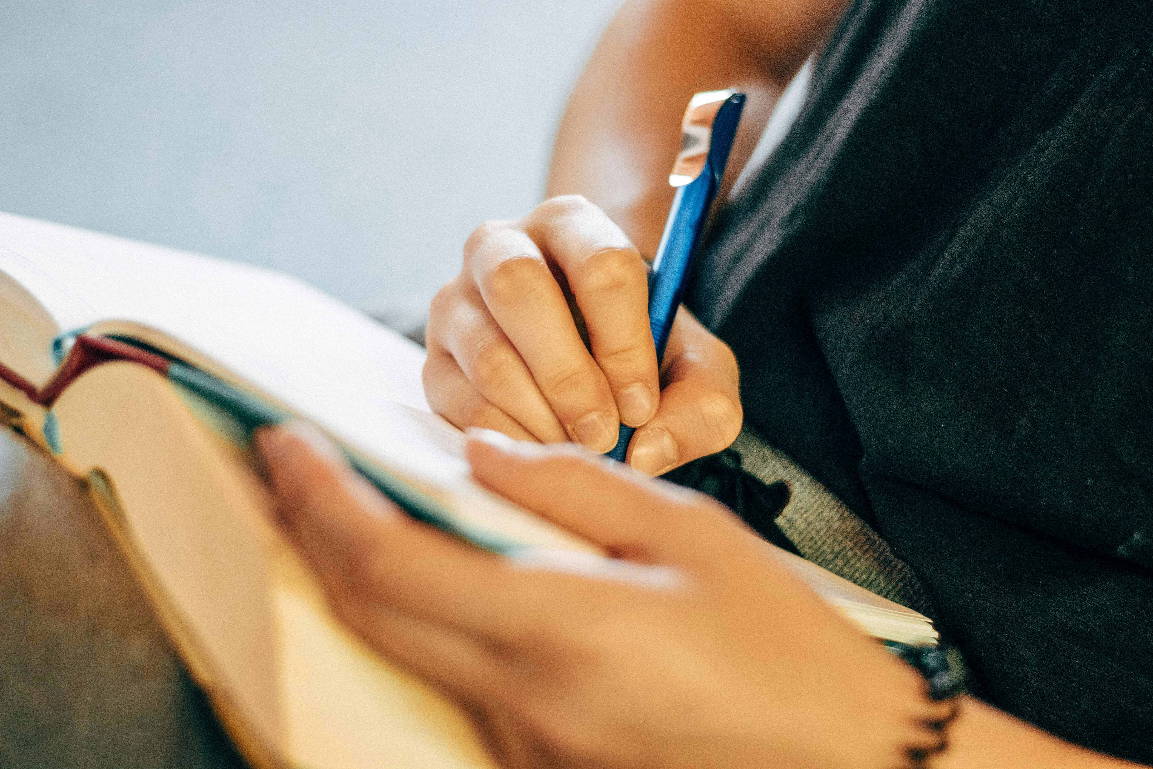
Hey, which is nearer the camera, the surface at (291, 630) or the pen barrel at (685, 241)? The surface at (291, 630)
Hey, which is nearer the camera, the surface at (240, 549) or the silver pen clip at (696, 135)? The surface at (240, 549)
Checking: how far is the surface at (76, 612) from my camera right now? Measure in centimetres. Approx. 13.6 centimetres
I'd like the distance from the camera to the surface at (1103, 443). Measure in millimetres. Approx. 205 millimetres
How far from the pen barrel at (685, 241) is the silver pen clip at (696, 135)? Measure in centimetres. Approx. 3.2 centimetres
